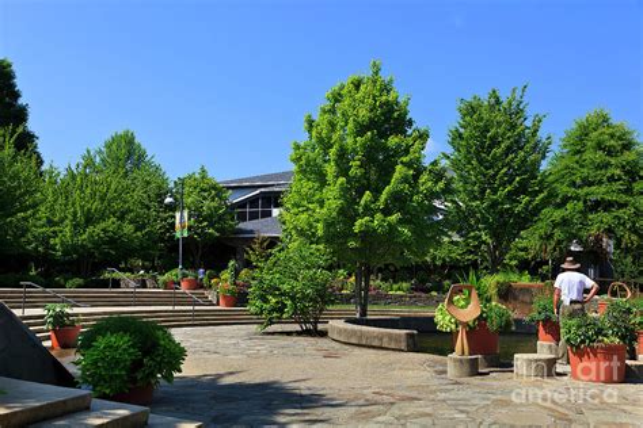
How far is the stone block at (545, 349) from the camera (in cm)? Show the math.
Opposite edges: (536, 346), (558, 349)
Real size ≈ 40.2 cm
Apparent size = √((558 − 536)² + (349 − 346)²) = 22 px
Focal length ≈ 620 px
Distance = focal length × real size ÷ apparent size = 620 × 40.2 ÷ 22 = 1132.9 cm
